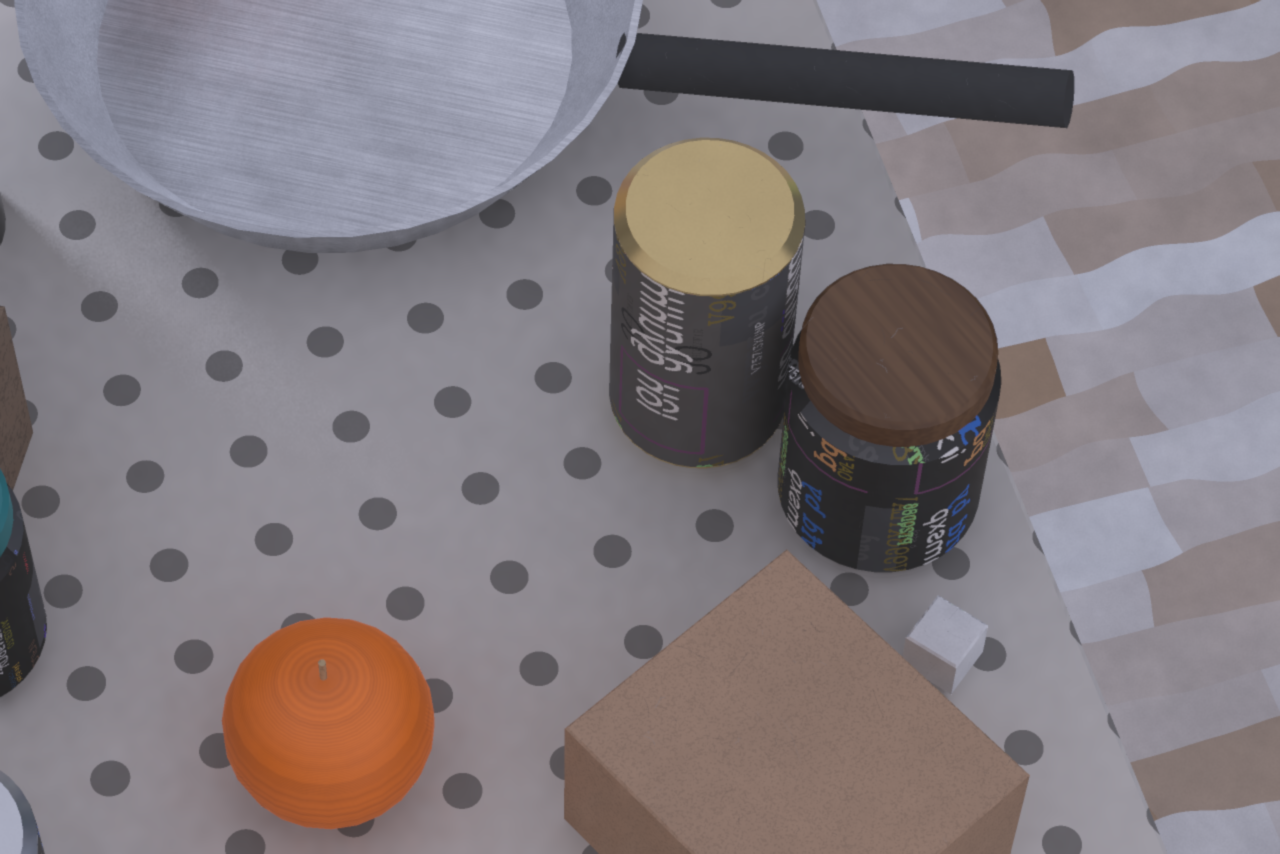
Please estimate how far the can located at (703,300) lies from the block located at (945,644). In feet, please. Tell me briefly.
Close to 0.5 ft.
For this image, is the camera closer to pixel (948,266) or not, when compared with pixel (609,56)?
no
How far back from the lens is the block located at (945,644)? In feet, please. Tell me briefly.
4.2 ft from the camera.
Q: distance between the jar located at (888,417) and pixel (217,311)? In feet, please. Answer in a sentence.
It's about 0.9 ft.
